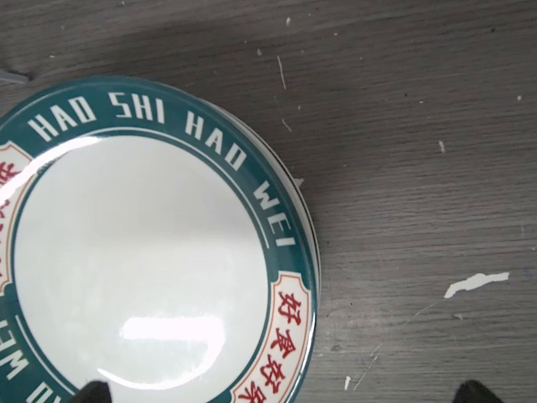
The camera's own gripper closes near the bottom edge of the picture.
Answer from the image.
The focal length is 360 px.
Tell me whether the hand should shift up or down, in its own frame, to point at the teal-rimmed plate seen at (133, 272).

down

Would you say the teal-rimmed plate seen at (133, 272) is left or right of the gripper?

left

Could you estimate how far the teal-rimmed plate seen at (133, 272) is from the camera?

17.6cm

